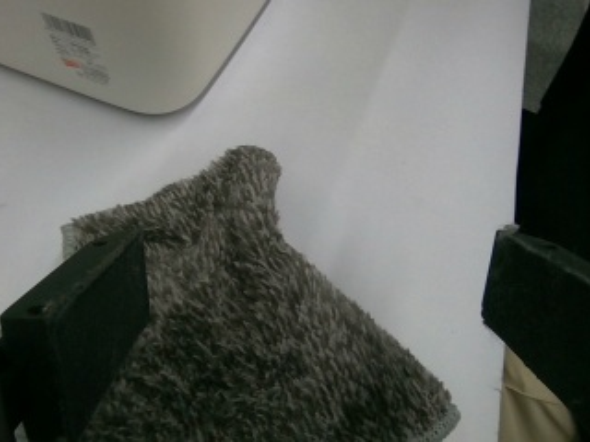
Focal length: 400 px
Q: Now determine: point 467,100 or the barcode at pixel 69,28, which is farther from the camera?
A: Point 467,100 is farther.
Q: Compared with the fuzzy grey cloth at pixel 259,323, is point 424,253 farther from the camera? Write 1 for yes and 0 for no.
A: 1
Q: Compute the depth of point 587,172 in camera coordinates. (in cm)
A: I'd estimate 33.8 cm.
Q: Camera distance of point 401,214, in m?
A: The depth is 0.222 m.
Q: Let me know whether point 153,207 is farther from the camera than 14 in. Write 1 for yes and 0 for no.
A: 0
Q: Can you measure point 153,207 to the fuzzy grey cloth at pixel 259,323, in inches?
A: The distance is about 3.2 in.
